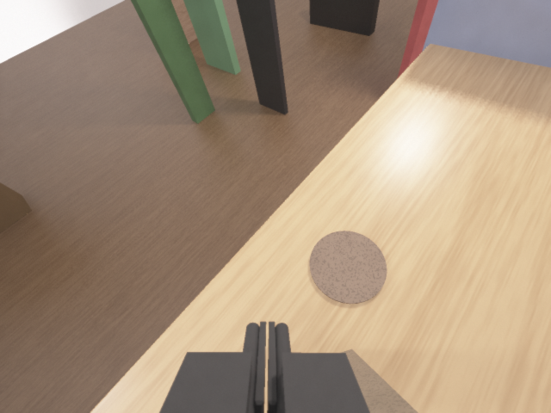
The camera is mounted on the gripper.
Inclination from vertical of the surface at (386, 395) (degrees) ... 13
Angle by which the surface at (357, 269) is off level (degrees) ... 0
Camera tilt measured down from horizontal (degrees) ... 57
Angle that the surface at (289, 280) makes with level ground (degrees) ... 0
